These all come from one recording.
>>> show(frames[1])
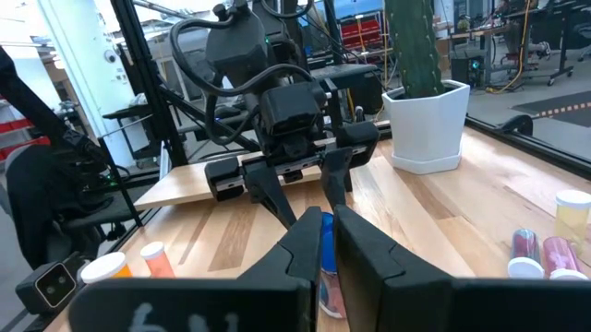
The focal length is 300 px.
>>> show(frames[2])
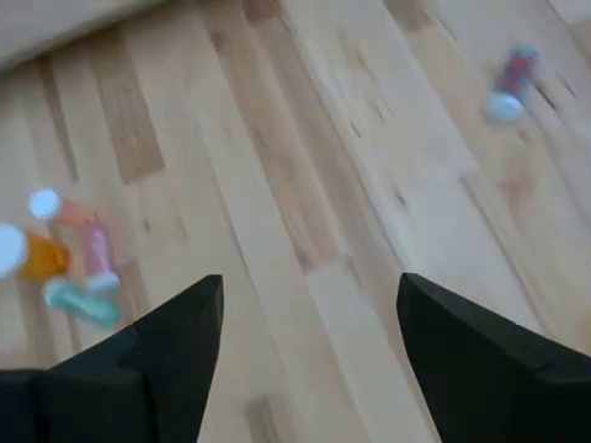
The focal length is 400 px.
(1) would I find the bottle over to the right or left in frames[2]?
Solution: left
